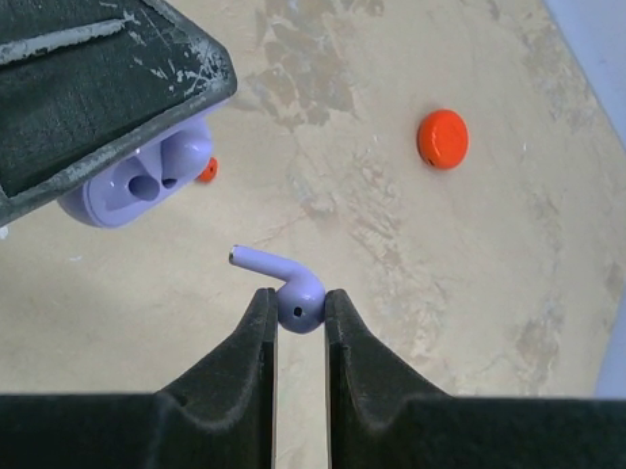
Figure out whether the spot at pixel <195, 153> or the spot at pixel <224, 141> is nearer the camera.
the spot at pixel <195, 153>
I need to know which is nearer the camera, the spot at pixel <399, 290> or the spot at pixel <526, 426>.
the spot at pixel <526, 426>
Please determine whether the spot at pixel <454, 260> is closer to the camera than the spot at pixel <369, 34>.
no
